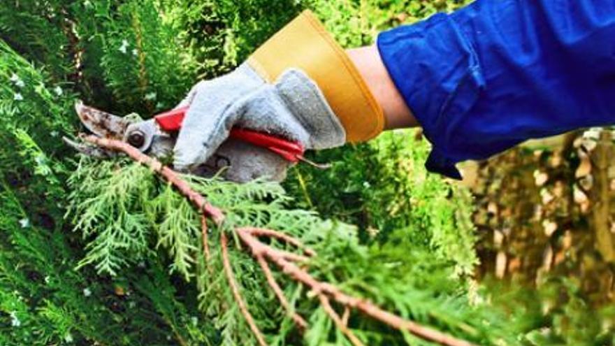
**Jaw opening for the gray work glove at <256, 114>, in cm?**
11.9 centimetres.

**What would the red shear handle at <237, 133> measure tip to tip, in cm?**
11.7 centimetres.

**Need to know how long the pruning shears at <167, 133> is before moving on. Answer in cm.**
20.4 centimetres.

